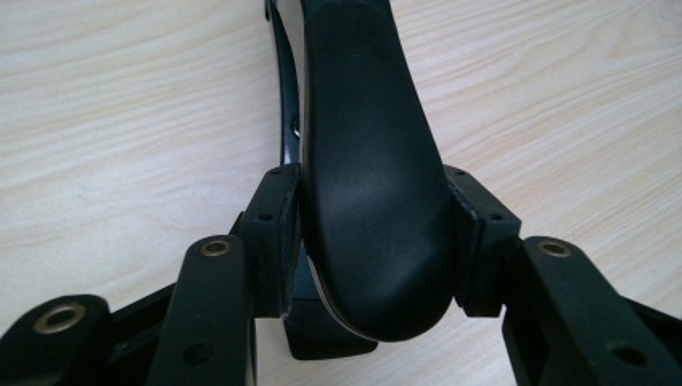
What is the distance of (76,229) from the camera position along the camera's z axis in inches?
6.15

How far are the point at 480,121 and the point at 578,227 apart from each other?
8.2cm

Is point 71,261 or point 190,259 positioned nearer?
point 190,259

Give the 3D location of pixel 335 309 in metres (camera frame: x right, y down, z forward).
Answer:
(-0.001, 0.028, 0.084)

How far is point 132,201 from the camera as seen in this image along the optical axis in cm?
16.4

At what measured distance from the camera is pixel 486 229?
3.07 inches

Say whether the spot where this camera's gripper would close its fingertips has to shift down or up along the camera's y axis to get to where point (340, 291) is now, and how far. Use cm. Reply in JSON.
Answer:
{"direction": "down", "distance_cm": 1.7}

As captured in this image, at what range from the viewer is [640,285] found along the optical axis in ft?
0.62

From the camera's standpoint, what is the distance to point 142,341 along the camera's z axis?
0.07 meters

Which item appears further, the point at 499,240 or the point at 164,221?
the point at 164,221

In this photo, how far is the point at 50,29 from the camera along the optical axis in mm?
189

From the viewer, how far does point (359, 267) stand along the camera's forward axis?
3.31 inches

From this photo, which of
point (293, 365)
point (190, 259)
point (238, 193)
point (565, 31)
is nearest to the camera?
point (190, 259)

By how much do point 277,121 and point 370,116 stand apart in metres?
0.10

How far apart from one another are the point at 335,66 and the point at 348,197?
0.144 feet

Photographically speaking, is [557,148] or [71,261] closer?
[71,261]

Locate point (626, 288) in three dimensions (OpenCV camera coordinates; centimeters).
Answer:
(15.6, 5.2, 18.7)

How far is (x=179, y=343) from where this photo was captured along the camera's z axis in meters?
0.05

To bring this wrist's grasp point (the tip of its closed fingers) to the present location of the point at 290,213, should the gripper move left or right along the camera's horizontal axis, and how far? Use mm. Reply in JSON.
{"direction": "left", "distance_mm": 23}

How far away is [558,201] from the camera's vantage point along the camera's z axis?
201 mm

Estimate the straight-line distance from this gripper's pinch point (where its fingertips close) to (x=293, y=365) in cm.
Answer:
8.4

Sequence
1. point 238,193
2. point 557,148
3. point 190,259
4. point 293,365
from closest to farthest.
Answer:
point 190,259, point 293,365, point 238,193, point 557,148

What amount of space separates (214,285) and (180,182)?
12.3 centimetres

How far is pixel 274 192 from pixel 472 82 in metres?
0.18

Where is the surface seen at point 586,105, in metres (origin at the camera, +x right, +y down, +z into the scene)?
(0.164, -0.058, 0.230)

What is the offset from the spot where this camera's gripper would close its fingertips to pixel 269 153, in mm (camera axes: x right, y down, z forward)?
(-47, -27, 71)

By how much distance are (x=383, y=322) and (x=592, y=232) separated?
0.18 metres
